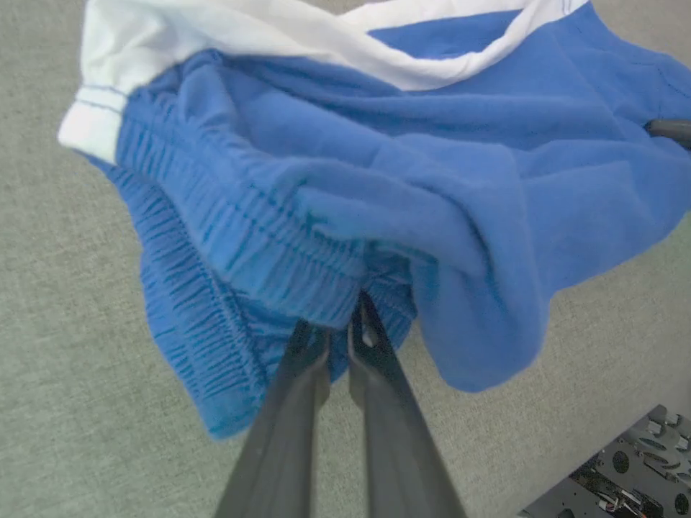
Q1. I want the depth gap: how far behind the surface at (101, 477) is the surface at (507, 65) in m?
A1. 0.096

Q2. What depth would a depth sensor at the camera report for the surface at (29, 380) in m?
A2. 0.122

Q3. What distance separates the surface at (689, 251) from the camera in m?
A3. 0.228

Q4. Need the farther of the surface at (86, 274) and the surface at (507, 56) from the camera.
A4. surface at (507, 56)

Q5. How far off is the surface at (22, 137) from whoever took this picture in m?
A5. 0.141

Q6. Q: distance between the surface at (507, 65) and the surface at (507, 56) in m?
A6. 0.009

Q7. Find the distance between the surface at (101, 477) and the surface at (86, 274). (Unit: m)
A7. 0.074

